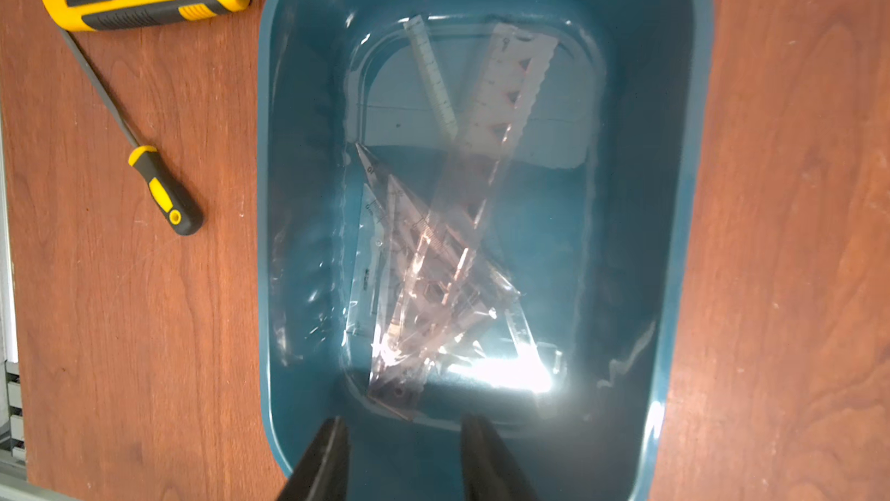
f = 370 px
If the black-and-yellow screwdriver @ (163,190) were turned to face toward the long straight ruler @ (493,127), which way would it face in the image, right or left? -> right
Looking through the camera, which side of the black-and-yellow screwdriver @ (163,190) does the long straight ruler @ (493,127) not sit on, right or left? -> left
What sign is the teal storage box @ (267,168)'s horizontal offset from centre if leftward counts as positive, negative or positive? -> positive
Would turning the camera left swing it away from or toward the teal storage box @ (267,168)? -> toward
